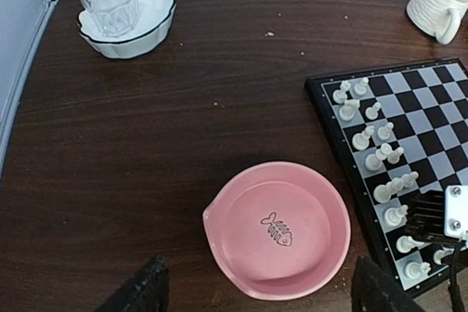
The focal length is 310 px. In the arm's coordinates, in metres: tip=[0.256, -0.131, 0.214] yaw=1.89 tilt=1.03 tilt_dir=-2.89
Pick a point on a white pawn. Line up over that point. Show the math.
White pawn: at (372, 111)
Going straight down, the gripper lands at: (239, 288)
Gap right in the image ≈ 0.153 m
Gap up in the image ≈ 0.192 m
Image right, in the arm's axes = (cos(yaw), sin(yaw)) = (cos(1.89), sin(1.89)) = (-0.314, 0.949)
Image up, in the arm's axes = (-sin(yaw), cos(yaw)) = (-0.949, -0.314)
Move = gap right × image right + gap up × image up = 0.153 × (-0.314, 0.949) + 0.192 × (-0.949, -0.314) = (-0.230, 0.085) m
Target = tip + move = (0.256, -0.131) + (-0.230, 0.085) = (0.026, -0.046) m
Length of the move = √((-0.230)² + 0.085²) = 0.245 m
Lined up before moving (within 0.02 m)? 0.245 ≥ 0.02, so no
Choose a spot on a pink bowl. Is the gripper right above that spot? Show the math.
Pink bowl: at (278, 226)
Going straight down, the gripper lands at: (239, 288)
Gap right in the image ≈ 0.037 m
Gap up in the image ≈ 0.062 m
Image right, in the arm's axes = (cos(yaw), sin(yaw)) = (cos(1.89), sin(1.89)) = (-0.314, 0.949)
Image up, in the arm's axes = (-sin(yaw), cos(yaw)) = (-0.949, -0.314)
Move = gap right × image right + gap up × image up = 0.037 × (-0.314, 0.949) + 0.062 × (-0.949, -0.314) = (-0.070, 0.016) m
Target = tip + move = (0.256, -0.131) + (-0.070, 0.016) = (0.186, -0.115) m
Length of the move = √((-0.070)² + 0.016²) = 0.072 m
Lined up (within 0.02 m)? 0.072 ≥ 0.02, so no
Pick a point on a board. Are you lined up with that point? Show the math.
Board: at (450, 136)
Going straight down, the gripper lands at: (239, 288)
Gap right in the image ≈ 0.270 m
Gap up in the image ≈ 0.167 m
Image right, in the arm's axes = (cos(yaw), sin(yaw)) = (cos(1.89), sin(1.89)) = (-0.314, 0.949)
Image up, in the arm's axes = (-sin(yaw), cos(yaw)) = (-0.949, -0.314)
Move = gap right × image right + gap up × image up = 0.270 × (-0.314, 0.949) + 0.167 × (-0.949, -0.314) = (-0.243, 0.204) m
Target = tip + move = (0.256, -0.131) + (-0.243, 0.204) = (0.013, 0.073) m
Length of the move = √((-0.243)² + 0.204²) = 0.317 m
Lined up (within 0.02 m)? 0.317 ≥ 0.02, so no
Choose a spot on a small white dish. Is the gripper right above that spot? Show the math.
Small white dish: at (155, 0)
Going straight down, the gripper lands at: (239, 288)
Gap right in the image ≈ -0.139 m
Gap up in the image ≈ 0.367 m
Image right, in the arm's axes = (cos(yaw), sin(yaw)) = (cos(1.89), sin(1.89)) = (-0.314, 0.949)
Image up, in the arm's axes = (-sin(yaw), cos(yaw)) = (-0.949, -0.314)
Move = gap right × image right + gap up × image up = -0.139 × (-0.314, 0.949) + 0.367 × (-0.949, -0.314) = (-0.305, -0.247) m
Target = tip + move = (0.256, -0.131) + (-0.305, -0.247) = (-0.049, -0.378) m
Length of the move = √((-0.305)² + (-0.247)²) = 0.392 m
Lined up (within 0.02 m)? 0.392 ≥ 0.02, so no
